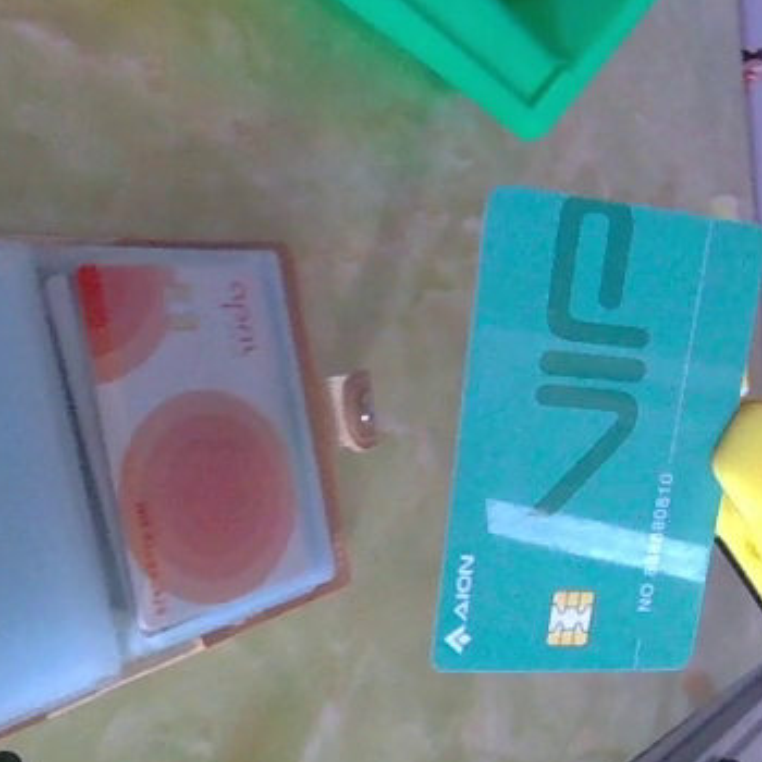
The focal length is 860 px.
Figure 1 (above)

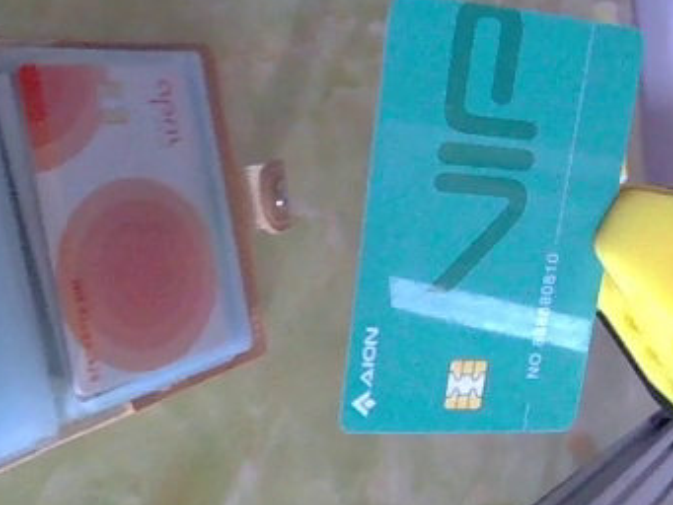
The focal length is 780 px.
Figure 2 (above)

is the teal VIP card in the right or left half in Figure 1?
Right
